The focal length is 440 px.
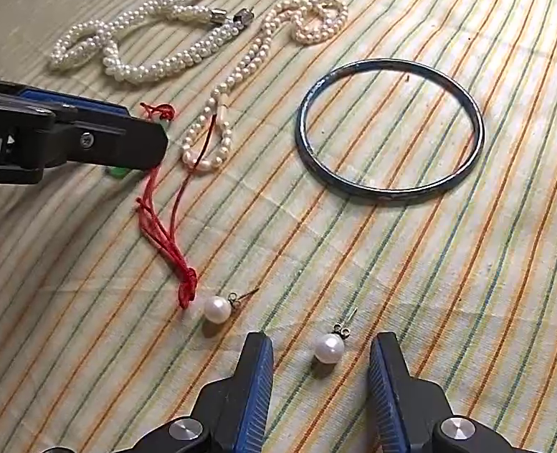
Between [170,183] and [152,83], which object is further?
[152,83]

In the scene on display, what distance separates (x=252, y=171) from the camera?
0.159 m

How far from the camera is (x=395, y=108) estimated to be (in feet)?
0.532

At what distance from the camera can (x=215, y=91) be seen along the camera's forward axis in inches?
6.95

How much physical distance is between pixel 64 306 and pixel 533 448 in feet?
0.529

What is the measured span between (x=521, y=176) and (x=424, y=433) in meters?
0.104

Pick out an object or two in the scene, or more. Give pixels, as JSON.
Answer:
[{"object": "red cord", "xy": [185, 281]}]

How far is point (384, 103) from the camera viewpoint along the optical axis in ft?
0.539

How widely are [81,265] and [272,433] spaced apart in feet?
0.301

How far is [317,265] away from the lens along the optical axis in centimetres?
13.8

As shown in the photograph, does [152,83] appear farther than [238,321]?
Yes

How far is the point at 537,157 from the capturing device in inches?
5.56

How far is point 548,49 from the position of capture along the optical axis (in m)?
0.168

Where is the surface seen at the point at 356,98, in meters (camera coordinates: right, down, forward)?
(0.030, -0.050, 0.167)

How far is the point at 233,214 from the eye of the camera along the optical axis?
5.97 inches

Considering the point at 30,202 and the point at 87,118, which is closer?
the point at 87,118

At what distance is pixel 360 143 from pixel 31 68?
0.203 m

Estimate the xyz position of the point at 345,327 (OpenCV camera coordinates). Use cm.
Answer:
(2.0, 3.0, 12.7)
